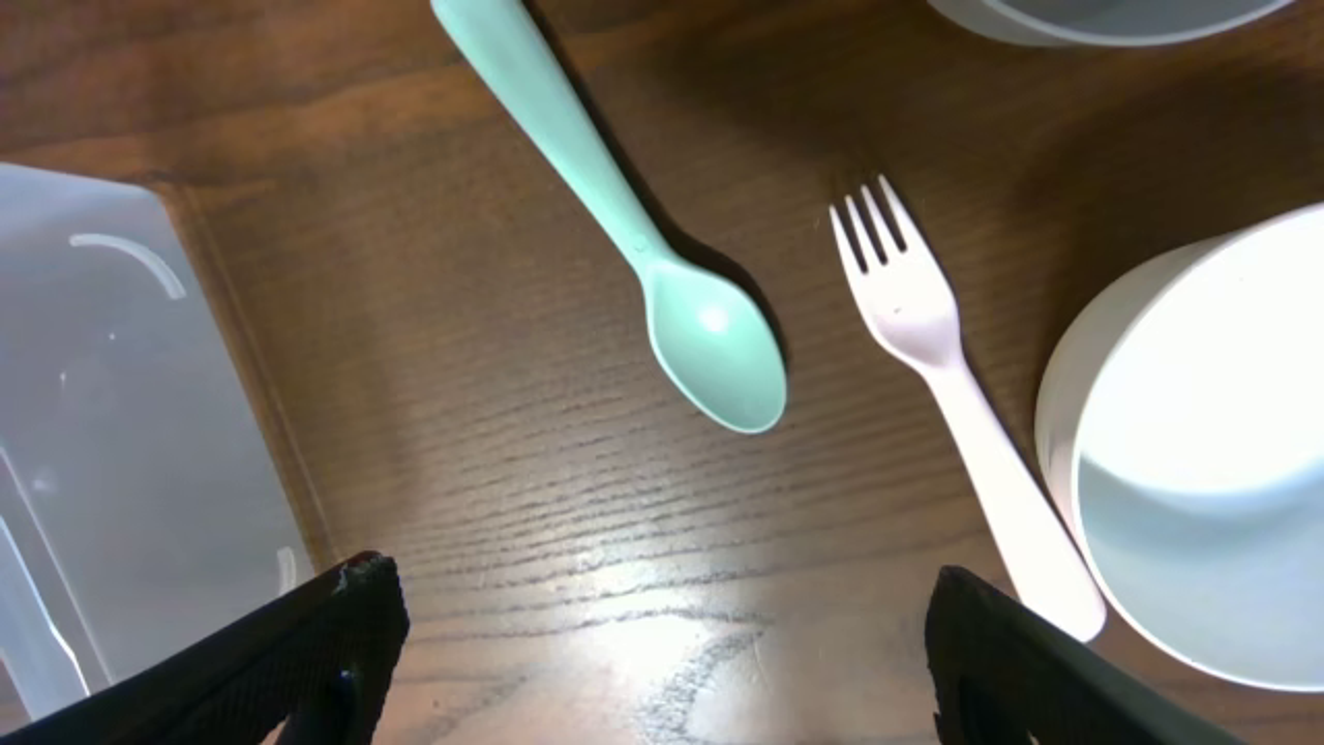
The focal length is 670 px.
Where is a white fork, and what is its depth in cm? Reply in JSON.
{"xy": [898, 282], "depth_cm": 19.5}
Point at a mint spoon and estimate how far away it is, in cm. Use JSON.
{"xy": [714, 342], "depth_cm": 19.8}
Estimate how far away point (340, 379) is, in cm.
21.8
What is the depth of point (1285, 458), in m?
0.199
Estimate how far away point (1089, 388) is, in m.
0.157
